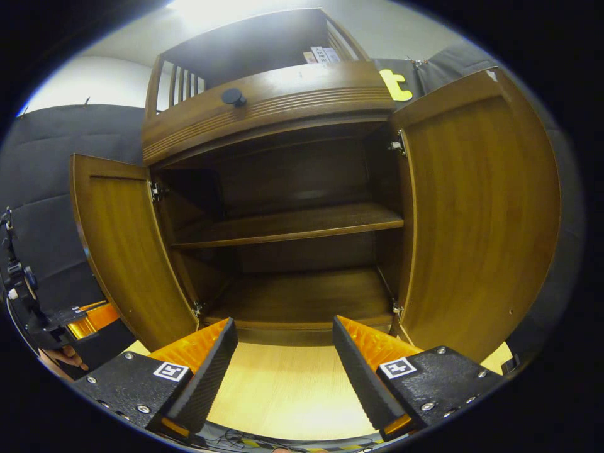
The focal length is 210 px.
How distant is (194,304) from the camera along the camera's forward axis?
48.2 cm

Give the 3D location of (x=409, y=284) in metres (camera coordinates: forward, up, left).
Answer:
(0.347, -0.128, -0.218)

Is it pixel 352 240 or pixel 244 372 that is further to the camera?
pixel 352 240

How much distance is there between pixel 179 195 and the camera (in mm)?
486

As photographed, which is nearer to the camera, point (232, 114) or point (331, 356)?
point (232, 114)

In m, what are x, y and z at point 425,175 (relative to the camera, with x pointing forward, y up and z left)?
(0.255, 0.088, -0.189)

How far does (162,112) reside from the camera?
32.6 centimetres

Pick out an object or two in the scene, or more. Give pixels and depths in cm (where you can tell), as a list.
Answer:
- round knob (233,97): 27.6 cm
- light wooden table (282,390)
- inner shelf (288,223)
- brown wooden shoe cabinet (268,113): 30.9 cm

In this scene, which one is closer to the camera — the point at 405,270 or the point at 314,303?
the point at 405,270

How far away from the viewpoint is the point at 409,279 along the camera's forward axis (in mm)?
344

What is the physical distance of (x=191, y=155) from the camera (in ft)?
1.183

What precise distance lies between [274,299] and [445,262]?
0.528m

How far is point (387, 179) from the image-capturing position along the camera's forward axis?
1.386 feet

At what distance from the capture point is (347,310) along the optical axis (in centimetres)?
51.6

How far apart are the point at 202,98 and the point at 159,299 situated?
53.3 centimetres

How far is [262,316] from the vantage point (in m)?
0.525

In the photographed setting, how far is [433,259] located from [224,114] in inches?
18.66

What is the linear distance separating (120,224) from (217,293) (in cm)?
44.0
